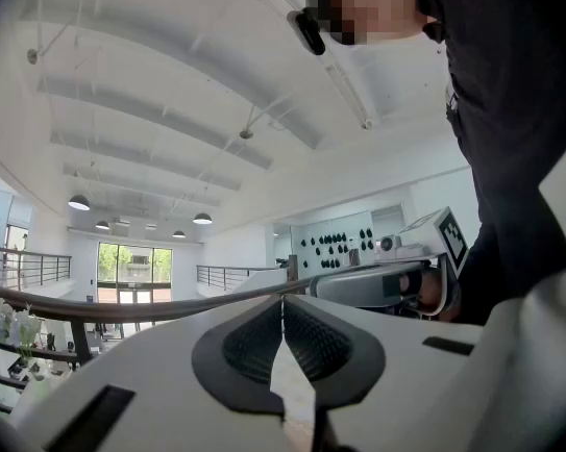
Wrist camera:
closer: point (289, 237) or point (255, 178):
Point (255, 178).
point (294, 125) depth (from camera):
266 centimeters.
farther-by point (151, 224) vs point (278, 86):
298 centimeters.
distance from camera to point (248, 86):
188 centimeters.
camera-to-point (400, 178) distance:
217 centimeters.
